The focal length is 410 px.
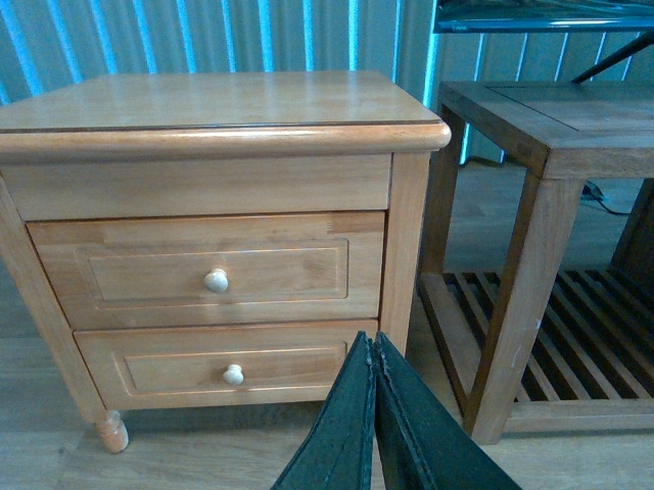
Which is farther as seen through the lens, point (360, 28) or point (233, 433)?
point (360, 28)

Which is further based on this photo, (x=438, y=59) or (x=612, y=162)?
(x=438, y=59)

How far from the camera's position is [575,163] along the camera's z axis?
0.402 m

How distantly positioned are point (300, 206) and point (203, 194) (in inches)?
3.89

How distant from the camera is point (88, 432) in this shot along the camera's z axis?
0.662 metres

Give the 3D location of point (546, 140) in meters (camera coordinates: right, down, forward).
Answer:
(0.224, -0.113, 0.414)

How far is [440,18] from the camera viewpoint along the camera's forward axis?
519 mm

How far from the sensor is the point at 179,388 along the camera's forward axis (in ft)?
1.833

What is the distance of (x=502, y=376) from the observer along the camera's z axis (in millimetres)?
555

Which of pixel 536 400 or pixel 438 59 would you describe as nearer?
pixel 536 400

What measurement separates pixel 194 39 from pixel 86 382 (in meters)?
1.289

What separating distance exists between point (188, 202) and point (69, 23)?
4.723 ft

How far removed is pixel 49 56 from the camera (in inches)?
56.91

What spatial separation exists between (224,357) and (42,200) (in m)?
0.274

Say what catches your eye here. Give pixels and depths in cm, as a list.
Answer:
- dark wooden side table (542, 121): 48.0 cm
- drawer (209, 270): 45.8 cm

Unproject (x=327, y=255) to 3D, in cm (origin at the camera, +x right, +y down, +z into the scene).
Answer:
(0.0, 0.6, 45.7)

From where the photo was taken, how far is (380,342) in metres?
0.092

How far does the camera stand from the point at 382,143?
1.265 ft
